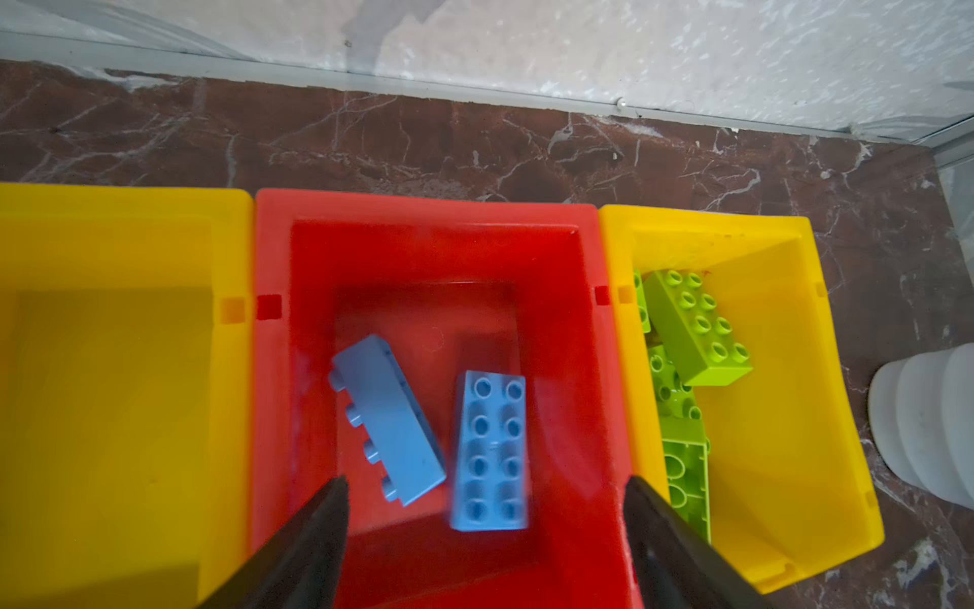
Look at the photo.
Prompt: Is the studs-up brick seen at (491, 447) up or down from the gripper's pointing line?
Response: down

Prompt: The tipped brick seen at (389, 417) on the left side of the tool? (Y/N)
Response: Y

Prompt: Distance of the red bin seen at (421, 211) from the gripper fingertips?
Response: 8.5 cm

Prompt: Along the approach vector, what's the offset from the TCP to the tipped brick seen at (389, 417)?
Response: 4.5 cm

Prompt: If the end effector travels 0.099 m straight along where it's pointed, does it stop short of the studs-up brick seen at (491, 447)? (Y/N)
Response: N

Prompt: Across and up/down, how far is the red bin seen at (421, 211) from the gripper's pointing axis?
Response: left by 2.1 cm and up by 6.1 cm

